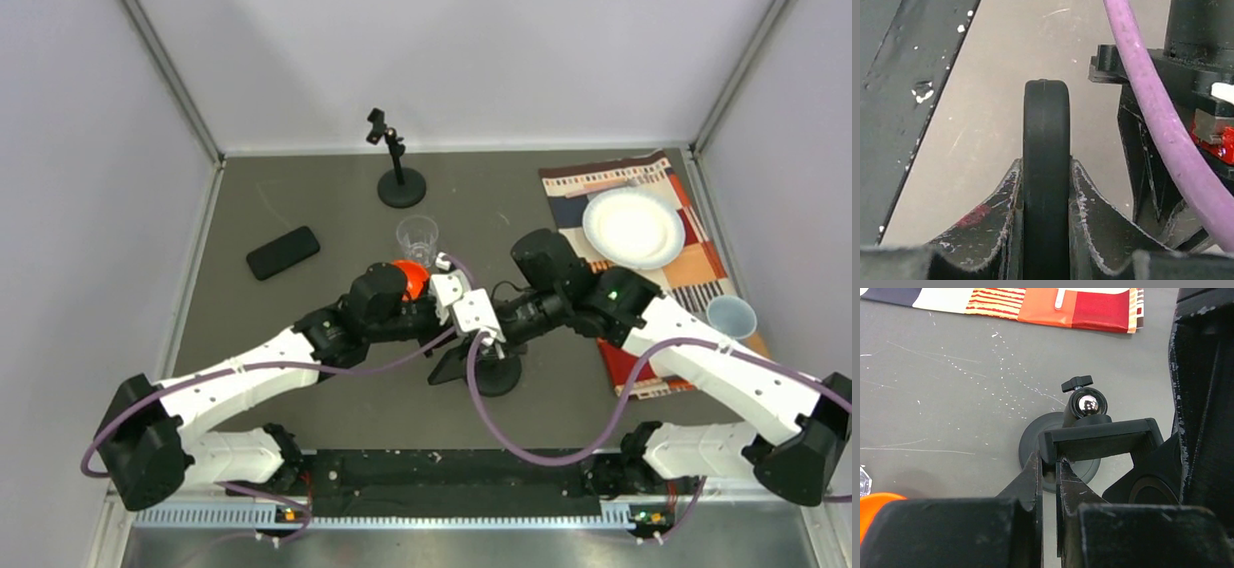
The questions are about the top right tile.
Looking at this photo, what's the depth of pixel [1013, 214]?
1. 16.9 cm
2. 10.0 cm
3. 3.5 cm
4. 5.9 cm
2. 10.0 cm
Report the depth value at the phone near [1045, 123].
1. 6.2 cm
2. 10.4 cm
2. 10.4 cm
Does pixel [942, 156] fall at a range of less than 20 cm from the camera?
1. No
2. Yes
1. No
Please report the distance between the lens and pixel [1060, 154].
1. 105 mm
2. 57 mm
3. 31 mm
1. 105 mm
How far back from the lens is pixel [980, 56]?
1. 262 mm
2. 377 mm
2. 377 mm
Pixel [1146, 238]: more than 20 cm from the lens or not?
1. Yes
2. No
2. No
